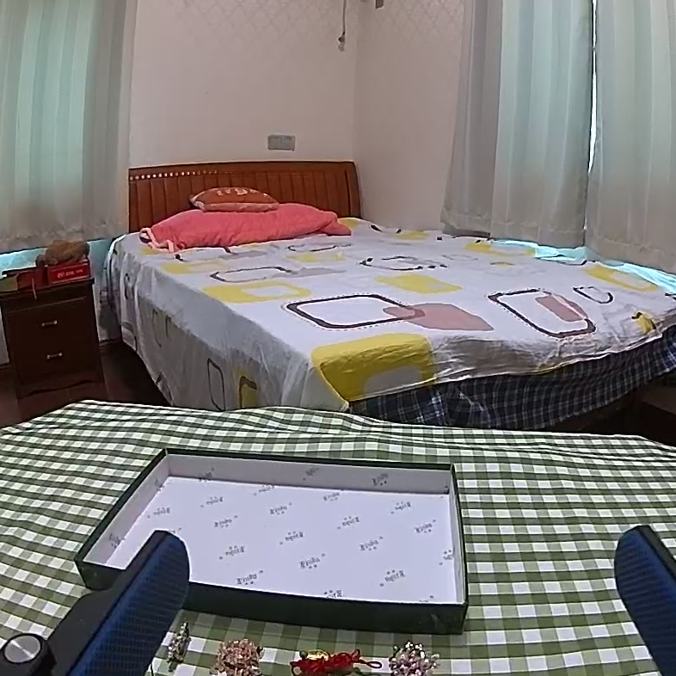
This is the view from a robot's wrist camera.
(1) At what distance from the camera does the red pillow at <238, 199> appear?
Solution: Roughly 232.7 cm from the viewpoint.
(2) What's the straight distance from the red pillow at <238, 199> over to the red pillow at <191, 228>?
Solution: I get 30.3 cm.
